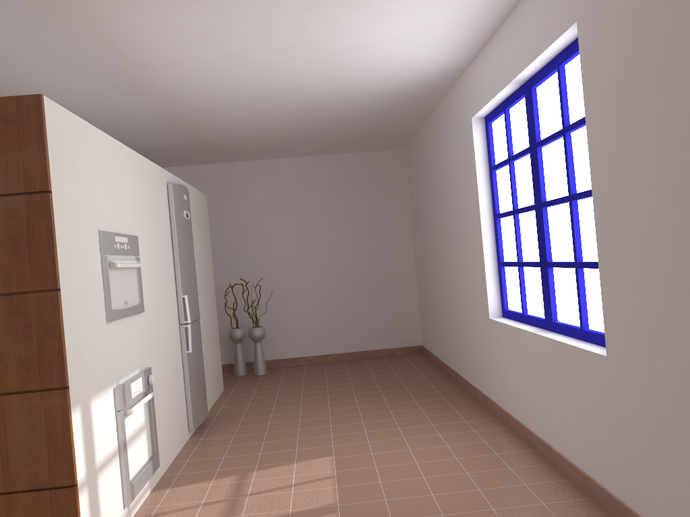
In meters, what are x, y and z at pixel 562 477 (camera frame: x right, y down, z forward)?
(1.12, 1.13, 3.08)

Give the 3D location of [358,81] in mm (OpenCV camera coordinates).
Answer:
(95, -1285, 4340)

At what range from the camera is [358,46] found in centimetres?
361

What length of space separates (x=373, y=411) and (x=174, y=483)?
173cm

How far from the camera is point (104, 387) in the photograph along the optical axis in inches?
111

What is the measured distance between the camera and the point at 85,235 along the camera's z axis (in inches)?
109

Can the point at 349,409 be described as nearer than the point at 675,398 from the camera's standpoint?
No

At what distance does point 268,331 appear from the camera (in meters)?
7.15

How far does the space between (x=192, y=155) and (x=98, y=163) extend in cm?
359

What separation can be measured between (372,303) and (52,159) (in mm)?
5072

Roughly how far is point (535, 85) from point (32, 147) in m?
2.53

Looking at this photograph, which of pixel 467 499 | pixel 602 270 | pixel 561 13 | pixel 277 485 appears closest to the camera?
pixel 602 270

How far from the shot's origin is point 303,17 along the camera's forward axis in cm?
312

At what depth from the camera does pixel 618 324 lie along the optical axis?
2412mm

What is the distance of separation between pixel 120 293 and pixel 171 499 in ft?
3.79

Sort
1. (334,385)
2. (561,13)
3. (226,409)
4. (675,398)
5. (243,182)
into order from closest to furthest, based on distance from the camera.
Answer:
(675,398)
(561,13)
(226,409)
(334,385)
(243,182)

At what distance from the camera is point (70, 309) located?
8.28 ft

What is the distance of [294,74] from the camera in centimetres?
404

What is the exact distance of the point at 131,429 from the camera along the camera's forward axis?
312cm

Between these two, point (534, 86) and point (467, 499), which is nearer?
point (467, 499)

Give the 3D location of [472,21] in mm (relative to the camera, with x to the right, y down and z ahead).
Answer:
(722, -1342, 3377)

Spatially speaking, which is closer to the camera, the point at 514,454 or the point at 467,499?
the point at 467,499

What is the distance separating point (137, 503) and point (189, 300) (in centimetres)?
172
